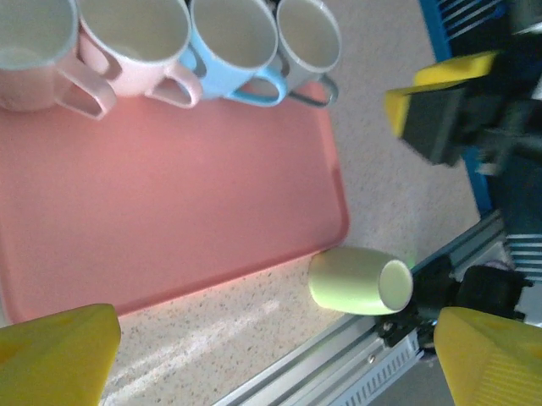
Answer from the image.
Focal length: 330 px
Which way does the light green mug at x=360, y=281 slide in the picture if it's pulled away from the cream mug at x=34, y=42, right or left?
right

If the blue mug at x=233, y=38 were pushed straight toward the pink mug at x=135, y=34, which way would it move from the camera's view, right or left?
left

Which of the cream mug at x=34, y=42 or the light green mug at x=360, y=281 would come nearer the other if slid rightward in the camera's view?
the cream mug

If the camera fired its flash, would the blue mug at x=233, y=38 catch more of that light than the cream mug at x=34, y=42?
no

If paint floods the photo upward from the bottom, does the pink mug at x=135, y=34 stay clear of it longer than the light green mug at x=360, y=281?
yes

